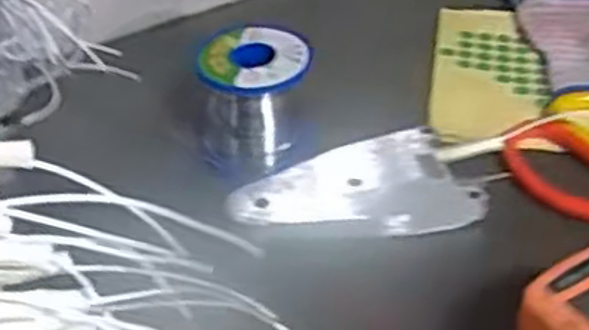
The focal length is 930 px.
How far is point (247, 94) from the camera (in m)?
0.491
